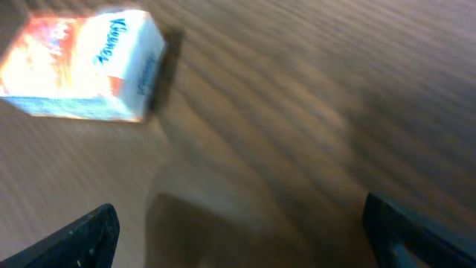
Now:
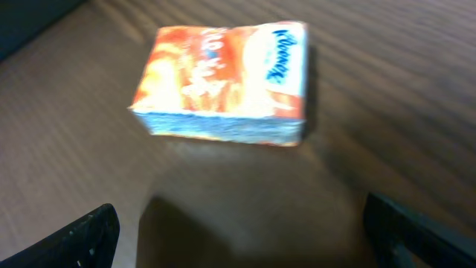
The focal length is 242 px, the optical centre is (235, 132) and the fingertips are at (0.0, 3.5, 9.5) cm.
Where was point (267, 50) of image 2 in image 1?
[101, 38]
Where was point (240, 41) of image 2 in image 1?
[80, 30]
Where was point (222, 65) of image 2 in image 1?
[60, 52]
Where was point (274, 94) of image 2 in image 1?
[98, 76]
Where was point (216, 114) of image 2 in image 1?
[53, 95]
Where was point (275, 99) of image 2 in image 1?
[99, 80]
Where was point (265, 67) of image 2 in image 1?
[95, 52]
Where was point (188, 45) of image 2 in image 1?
[40, 36]
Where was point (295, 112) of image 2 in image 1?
[113, 91]
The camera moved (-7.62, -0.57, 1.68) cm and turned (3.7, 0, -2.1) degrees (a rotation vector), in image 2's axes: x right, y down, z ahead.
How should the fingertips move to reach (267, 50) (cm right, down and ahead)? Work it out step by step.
In image 1: (101, 38)
Lens distortion: small
Corrected for the turn = (101, 38) rotated by (-3.7, 0, 2.1) degrees = (107, 51)
Disparity in x = 107 - 267 = -160 px
Pixels from centre = 107 - 235 = -128 px
Depth = (focal length * move right - pixels from centre * move ahead) / disparity = (242 * (-7.62) - (-128) * 1.68) / (-160) = (-1844.04 - (-215.04)) / (-160) = -1629 / (-160) = 10.2 cm
Right of the camera = (x - centre x) * depth / focal length = (267 - 235) * 10.2 / 242 = 1.3 cm
Down from the camera = (y - centre y) * depth / focal length = (50 - 132) * 10.2 / 242 = -3.5 cm
From the fingertips = (right, down, depth) - fingertips = (1.3, -3.5, 10.2) - (0.0, 3.5, 9.5) = (1.3, -7.0, 0.7) cm
Between the fingers? no
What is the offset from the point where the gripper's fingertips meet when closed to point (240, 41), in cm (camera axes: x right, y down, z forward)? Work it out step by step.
In image 1: (80, 30)
Lens distortion: small
Corrected for the turn = (80, 30) rotated by (-3.7, 0, 2.1) degrees = (87, 43)
Disparity in x = 87 - 240 = -153 px
Pixels from centre = 87 - 235 = -148 px
Depth = (focal length * move right - pixels from centre * move ahead) / disparity = (242 * (-7.62) - (-148) * 1.68) / (-153) = (-1844.04 - (-248.64)) / (-153) = -1595.4 / (-153) = 10.4 cm
Right of the camera = (x - centre x) * depth / focal length = (240 - 235) * 10.4 / 242 = 0.2 cm
Down from the camera = (y - centre y) * depth / focal length = (41 - 132) * 10.4 / 242 = -3.9 cm
From the fingertips = (right, down, depth) - fingertips = (0.2, -3.9, 10.4) - (0.0, 3.5, 9.5) = (0.2, -7.4, 0.9) cm
Between the fingers? no
